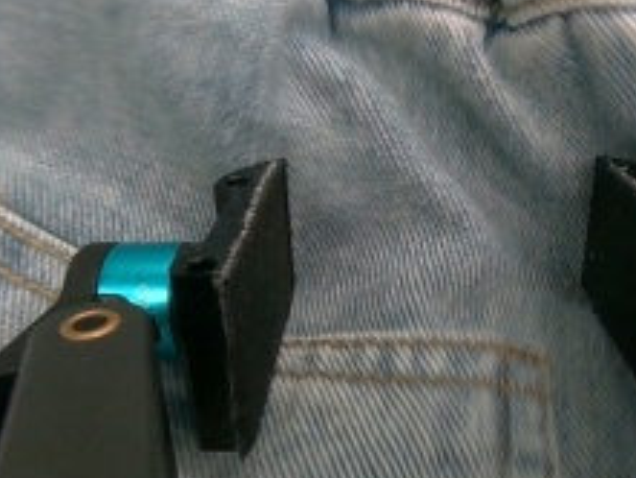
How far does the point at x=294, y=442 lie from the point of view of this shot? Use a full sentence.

The point at x=294, y=442 lies at roughly 10.2 centimeters from the camera.

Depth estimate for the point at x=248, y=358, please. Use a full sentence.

The estimated depth of the point at x=248, y=358 from the camera is 8.8 centimeters.

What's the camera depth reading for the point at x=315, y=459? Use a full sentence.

Relative to the camera, the point at x=315, y=459 sits at a depth of 10.1 centimeters.

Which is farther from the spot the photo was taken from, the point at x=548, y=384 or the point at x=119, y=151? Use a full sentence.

Ranking the point at x=548, y=384 and the point at x=119, y=151 by depth, the farther comes out as the point at x=119, y=151.

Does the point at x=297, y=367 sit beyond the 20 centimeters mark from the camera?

Nope

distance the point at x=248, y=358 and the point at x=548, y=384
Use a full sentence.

The 3D distance between the point at x=248, y=358 and the point at x=548, y=384 comes to 5.2 centimeters.

